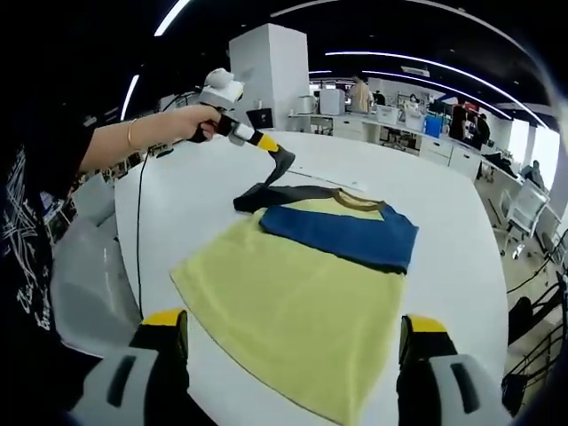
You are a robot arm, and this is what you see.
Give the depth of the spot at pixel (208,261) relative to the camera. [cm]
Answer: 31.3
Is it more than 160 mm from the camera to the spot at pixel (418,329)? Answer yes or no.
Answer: no
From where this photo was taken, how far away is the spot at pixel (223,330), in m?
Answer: 0.214
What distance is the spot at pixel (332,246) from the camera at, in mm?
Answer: 324
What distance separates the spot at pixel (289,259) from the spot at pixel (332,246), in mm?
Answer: 79
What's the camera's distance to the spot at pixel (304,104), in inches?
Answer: 86.6
